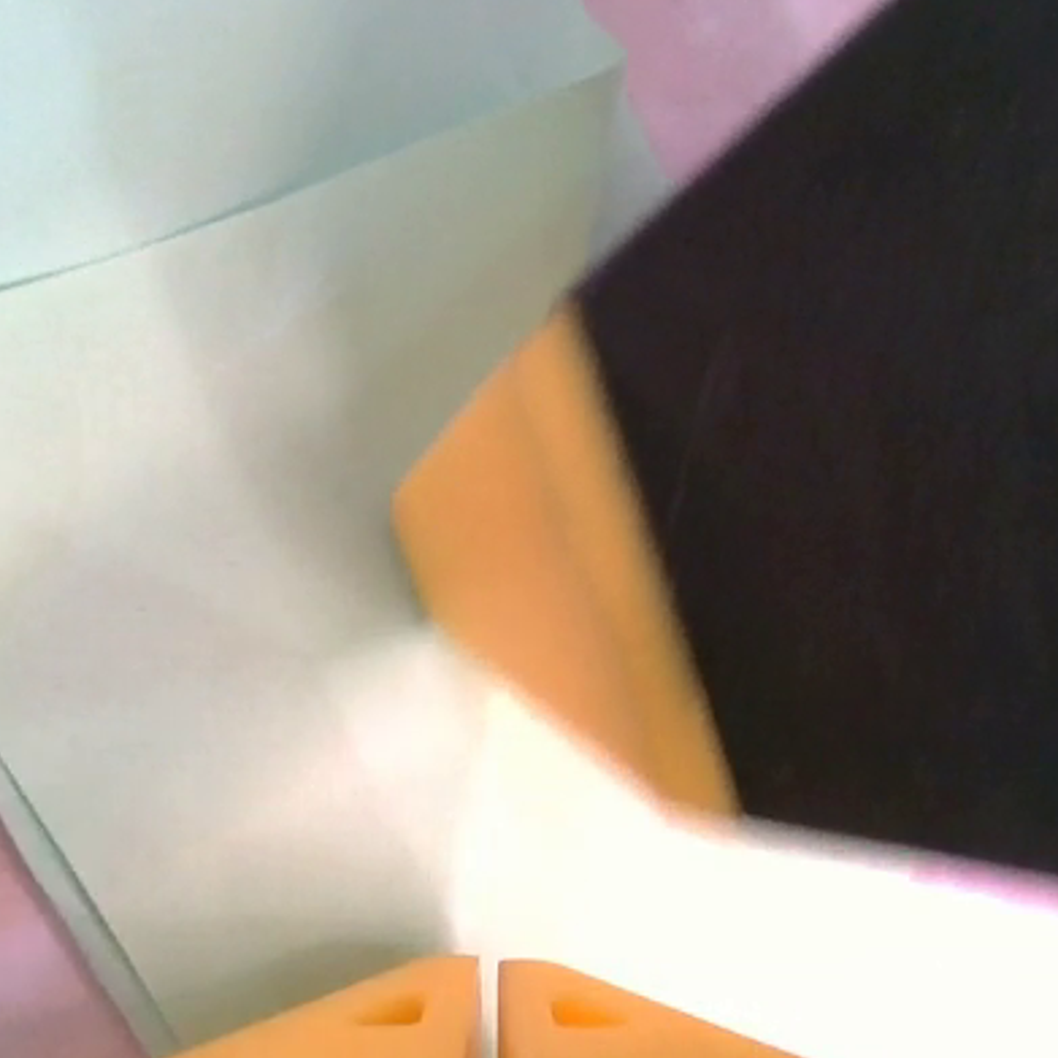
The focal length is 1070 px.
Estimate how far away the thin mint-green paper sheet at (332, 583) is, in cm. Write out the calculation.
Physical size ≈ 6.5 cm
Endpoints: (208, 228), (449, 915)
Size in pixels = √((449 - 208)² + (915 - 228)²) = 728 px
Depth = focal length × physical size / size in pixels = 1070 × 6.5 / 728 = 9.6 cm
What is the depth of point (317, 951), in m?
0.09
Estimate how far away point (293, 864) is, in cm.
9.1
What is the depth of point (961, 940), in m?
0.14
